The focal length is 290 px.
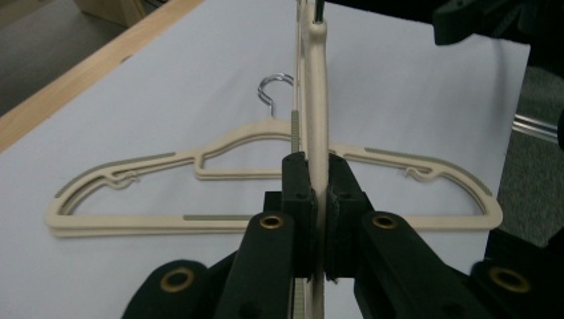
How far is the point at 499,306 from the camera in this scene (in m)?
0.052

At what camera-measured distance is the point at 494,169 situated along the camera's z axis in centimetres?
28.2

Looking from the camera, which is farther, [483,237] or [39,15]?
[39,15]

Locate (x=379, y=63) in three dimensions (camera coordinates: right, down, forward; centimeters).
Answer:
(13.0, -12.9, 38.4)

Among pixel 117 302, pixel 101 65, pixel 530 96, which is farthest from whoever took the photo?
pixel 530 96

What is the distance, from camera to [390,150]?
11.95 inches

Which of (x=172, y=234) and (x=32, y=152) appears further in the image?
(x=32, y=152)

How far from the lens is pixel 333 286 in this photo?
0.235 m

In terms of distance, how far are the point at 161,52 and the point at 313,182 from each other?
425mm

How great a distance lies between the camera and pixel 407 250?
6.3 cm

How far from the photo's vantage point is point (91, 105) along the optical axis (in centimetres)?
37.4

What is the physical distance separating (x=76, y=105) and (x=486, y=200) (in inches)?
19.02

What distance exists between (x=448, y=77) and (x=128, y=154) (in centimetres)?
39.6

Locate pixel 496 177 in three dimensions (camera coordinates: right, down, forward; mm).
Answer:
(208, 17, 277)

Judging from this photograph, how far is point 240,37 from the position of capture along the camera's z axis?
437 millimetres

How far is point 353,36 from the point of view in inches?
16.59

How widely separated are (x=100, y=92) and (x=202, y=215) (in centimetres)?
25.0
